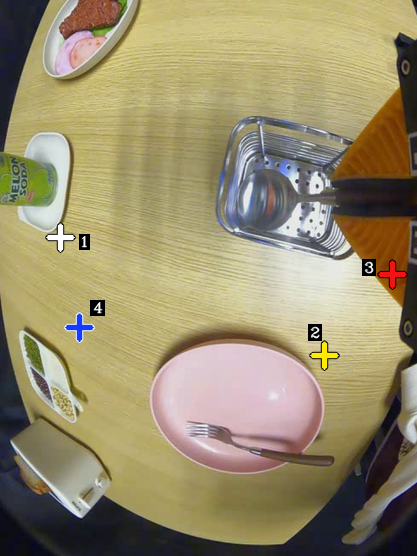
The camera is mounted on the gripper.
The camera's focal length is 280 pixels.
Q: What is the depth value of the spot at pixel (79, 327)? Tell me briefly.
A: Looks like 14.0in.
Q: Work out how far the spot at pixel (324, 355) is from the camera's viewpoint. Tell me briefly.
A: Approximately 10.3in.
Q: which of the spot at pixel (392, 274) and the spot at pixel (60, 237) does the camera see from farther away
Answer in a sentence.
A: The spot at pixel (60, 237) is the farther one.
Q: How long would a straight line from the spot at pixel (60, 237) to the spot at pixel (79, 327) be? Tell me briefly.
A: Close to 5.0in.
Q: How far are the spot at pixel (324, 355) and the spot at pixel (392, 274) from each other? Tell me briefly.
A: approx 8.1in
